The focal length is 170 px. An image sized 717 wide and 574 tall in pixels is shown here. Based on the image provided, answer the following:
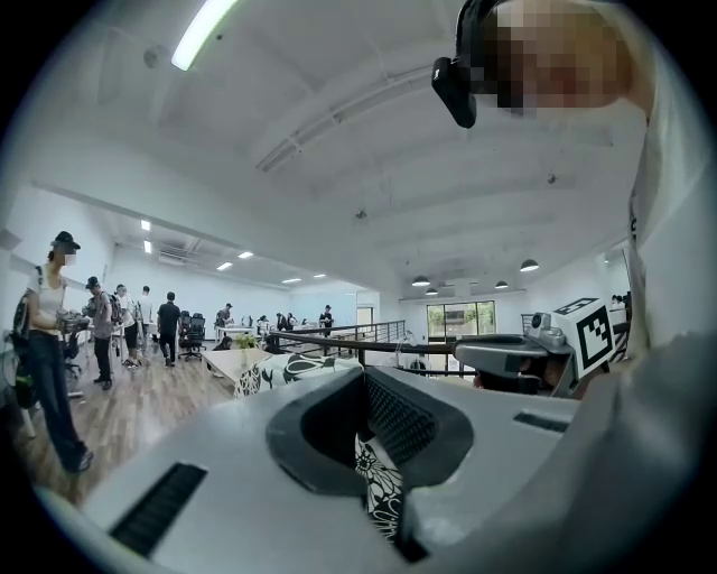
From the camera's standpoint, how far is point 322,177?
2.743m

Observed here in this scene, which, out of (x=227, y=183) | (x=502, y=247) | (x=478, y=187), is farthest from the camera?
(x=502, y=247)

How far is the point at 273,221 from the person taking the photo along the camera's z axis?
2.480m

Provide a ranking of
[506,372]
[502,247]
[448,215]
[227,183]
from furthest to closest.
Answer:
[502,247]
[448,215]
[227,183]
[506,372]

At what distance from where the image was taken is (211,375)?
8.290ft

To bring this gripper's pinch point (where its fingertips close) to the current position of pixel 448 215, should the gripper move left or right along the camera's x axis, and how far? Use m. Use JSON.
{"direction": "right", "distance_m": 2.206}

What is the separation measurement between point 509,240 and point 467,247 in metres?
1.401

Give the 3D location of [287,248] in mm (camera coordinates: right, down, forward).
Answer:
(-1240, -629, 2754)

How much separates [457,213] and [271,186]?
4.028 metres

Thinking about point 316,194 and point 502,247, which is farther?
point 502,247

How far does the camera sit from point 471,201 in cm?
311.5

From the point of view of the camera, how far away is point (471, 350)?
165mm

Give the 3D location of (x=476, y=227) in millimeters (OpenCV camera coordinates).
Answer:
(3247, -1597, 3994)

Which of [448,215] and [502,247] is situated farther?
[502,247]

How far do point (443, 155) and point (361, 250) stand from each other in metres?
3.212

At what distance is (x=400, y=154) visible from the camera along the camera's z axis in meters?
2.261

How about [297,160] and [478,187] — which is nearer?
[297,160]

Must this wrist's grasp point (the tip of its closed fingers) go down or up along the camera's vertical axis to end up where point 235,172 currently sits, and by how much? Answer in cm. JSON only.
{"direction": "up", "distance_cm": 166.3}

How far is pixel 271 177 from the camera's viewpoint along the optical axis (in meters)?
2.361

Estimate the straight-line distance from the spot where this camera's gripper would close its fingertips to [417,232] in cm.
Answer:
504.1

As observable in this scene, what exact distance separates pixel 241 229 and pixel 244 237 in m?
0.119

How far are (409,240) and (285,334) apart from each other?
435.3 cm

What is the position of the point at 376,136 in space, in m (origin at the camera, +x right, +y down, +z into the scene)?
(0.254, -2.124, 1.949)

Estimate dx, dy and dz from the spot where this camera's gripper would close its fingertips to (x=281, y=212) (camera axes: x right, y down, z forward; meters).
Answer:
(-1.330, -1.289, 2.501)

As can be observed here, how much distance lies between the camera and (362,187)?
3.066m

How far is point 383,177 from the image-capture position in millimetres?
2785

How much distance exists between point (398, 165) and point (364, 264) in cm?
298.5
